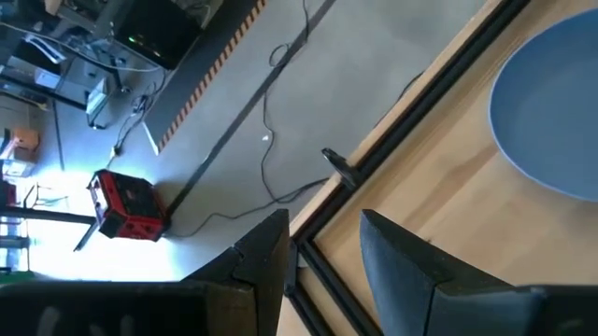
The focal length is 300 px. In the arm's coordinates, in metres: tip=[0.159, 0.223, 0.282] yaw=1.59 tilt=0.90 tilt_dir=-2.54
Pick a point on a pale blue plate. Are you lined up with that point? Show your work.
Pale blue plate: pixel (545, 90)
Spot straight below the gripper: (462, 265)
Gap right in the image ≈ 0.115 m
Gap up in the image ≈ 0.178 m
Image right, in the arm's axes = (cos(yaw), sin(yaw)) = (cos(1.59), sin(1.59)) = (-0.019, 1.000)
Image up, in the arm's axes = (-sin(yaw), cos(yaw)) = (-1.000, -0.019)
Move = gap right * image right + gap up * image up = 0.115 * (-0.019, 1.000) + 0.178 * (-1.000, -0.019) = (-0.180, 0.112) m
Target = tip + move = (0.159, 0.223) + (-0.180, 0.112) = (-0.021, 0.335) m
Distance to move = sqrt((-0.180)^2 + 0.112^2) = 0.212 m
Lined up (within 0.02 m)? 0.212 >= 0.02, so no
